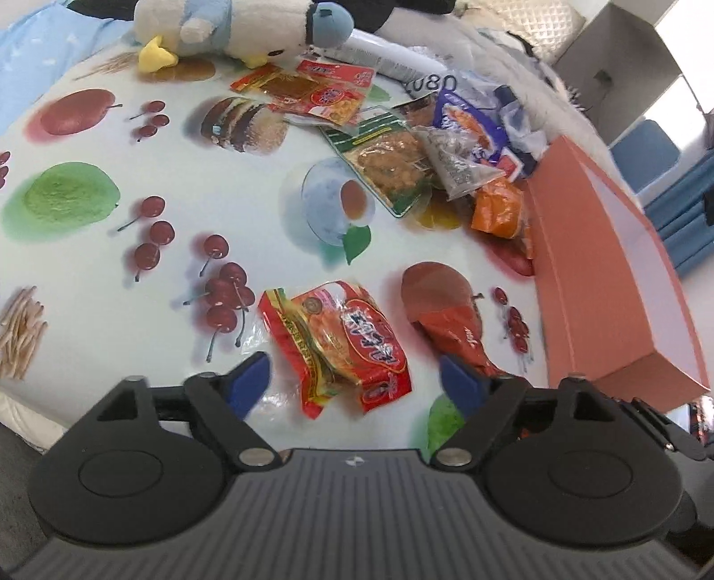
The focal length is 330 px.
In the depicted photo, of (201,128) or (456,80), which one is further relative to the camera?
(456,80)

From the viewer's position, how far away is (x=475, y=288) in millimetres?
297

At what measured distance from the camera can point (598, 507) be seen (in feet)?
0.119

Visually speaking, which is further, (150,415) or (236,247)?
(236,247)

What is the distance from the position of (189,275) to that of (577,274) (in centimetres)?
34.7

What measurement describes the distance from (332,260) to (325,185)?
0.079 metres

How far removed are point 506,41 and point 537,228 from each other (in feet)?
3.494

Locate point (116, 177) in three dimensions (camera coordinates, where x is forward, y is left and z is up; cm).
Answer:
(19.9, 18.3, 7.8)

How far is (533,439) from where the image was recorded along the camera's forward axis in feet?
0.197

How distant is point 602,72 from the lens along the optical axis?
135.2cm

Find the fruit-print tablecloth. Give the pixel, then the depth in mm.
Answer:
[134,147], 219 mm

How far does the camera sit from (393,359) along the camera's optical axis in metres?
0.198

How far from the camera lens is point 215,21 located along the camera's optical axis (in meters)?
0.247

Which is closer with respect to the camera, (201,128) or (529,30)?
(201,128)

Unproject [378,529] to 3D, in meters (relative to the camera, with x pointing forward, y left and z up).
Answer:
(0.042, -0.004, -0.039)

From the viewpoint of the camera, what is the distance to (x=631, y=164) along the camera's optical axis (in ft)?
4.166

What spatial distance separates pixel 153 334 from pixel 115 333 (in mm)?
24

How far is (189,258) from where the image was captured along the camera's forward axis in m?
0.197
